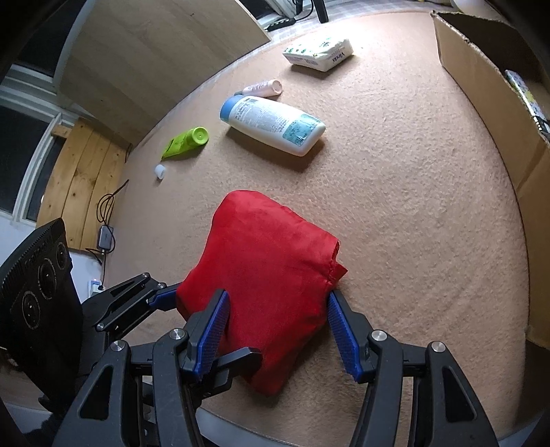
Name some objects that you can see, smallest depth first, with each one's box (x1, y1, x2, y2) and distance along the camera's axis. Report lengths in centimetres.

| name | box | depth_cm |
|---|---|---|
| white lotion bottle | [220, 95, 326, 156] | 15.9 |
| white lotion bottle | [234, 79, 283, 98] | 19.7 |
| green tube | [162, 127, 209, 160] | 25.2 |
| white bottle cap | [154, 164, 166, 180] | 31.9 |
| black power adapter | [97, 225, 113, 252] | 45.1 |

